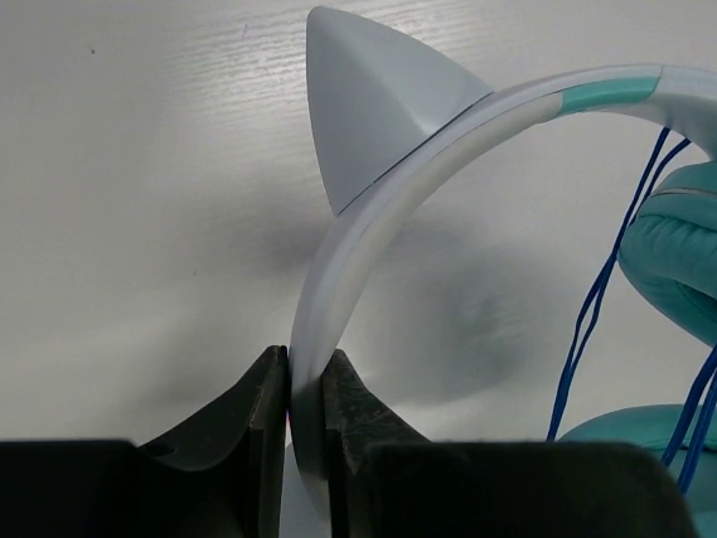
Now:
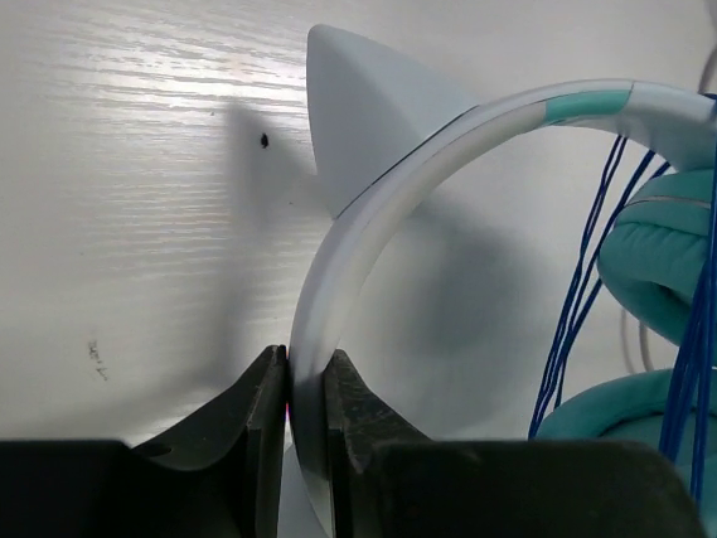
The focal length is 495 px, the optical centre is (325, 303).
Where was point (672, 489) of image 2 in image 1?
on the gripper
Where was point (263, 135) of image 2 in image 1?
hidden
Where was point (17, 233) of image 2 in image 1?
[234, 301]
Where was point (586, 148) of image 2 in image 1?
hidden
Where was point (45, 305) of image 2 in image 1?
[258, 340]
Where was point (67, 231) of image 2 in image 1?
[261, 292]
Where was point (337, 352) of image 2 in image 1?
on the gripper
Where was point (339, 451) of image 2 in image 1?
on the gripper
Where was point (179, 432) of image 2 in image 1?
on the gripper
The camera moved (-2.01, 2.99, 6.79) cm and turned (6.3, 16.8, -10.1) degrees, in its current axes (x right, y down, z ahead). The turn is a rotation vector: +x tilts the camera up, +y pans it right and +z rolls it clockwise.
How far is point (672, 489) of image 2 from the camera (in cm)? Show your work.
In image 1: it moves with the camera, so can't triangulate
Depth ≈ 3.2 cm
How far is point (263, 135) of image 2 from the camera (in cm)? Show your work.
In image 1: hidden, so can't triangulate
Depth ≈ 17.0 cm
